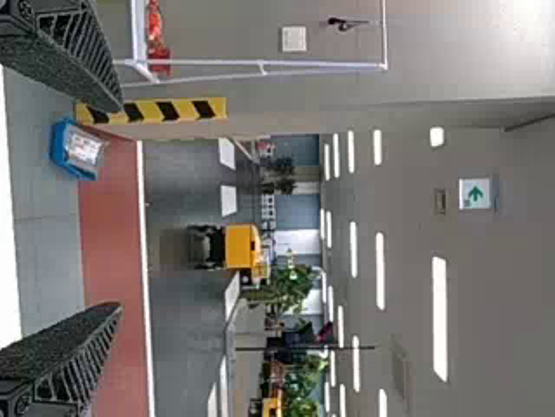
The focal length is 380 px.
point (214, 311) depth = 569.2cm
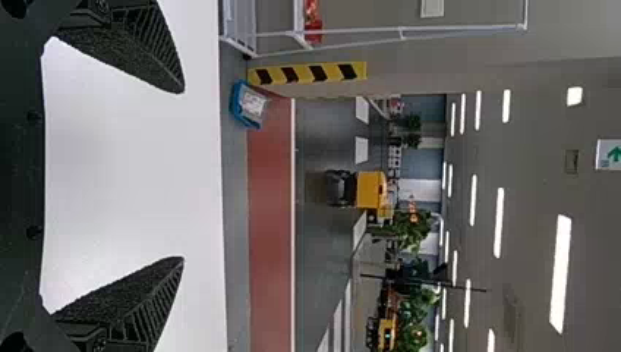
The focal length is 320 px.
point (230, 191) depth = 203.0cm
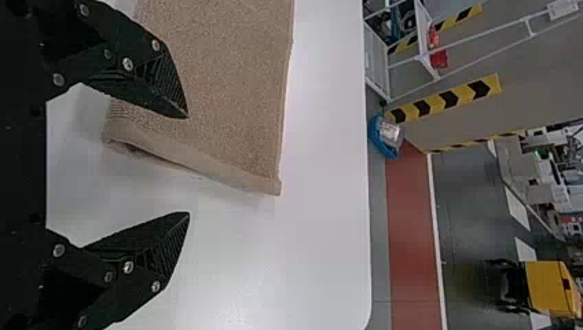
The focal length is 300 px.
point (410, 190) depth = 259.6cm
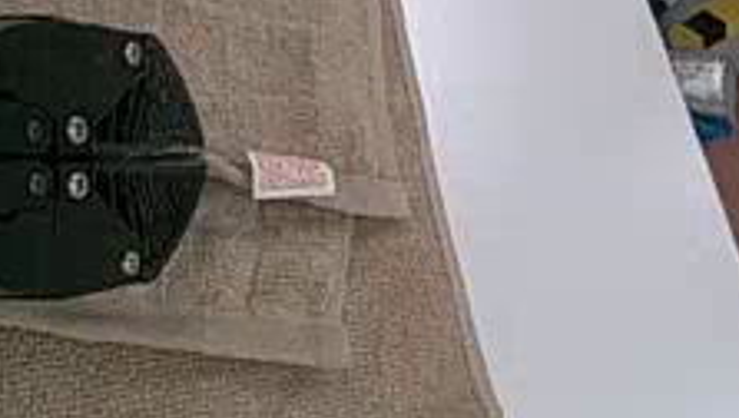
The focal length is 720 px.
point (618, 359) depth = 32.5cm
